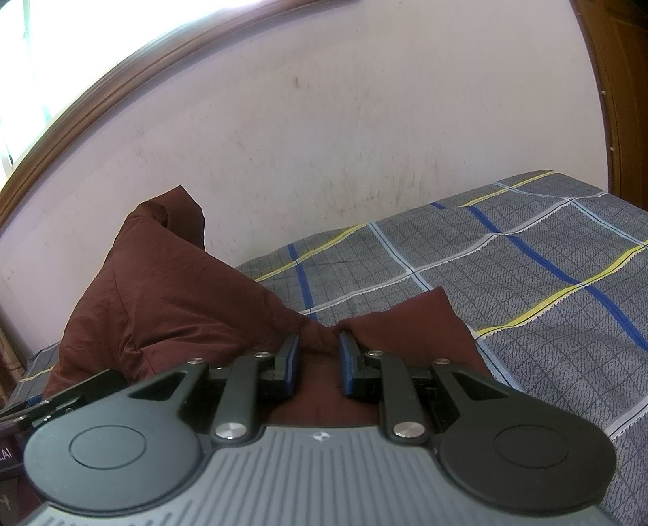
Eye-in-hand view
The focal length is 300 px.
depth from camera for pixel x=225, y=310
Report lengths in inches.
I'd estimate 5.8 inches.
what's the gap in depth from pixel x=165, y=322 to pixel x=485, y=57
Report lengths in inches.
Pixel x=485, y=57 is farther by 6.9 inches.
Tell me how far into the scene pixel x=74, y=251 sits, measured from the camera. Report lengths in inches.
17.5 inches, roughly.
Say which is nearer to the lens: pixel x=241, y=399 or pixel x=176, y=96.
Pixel x=241, y=399 is closer.
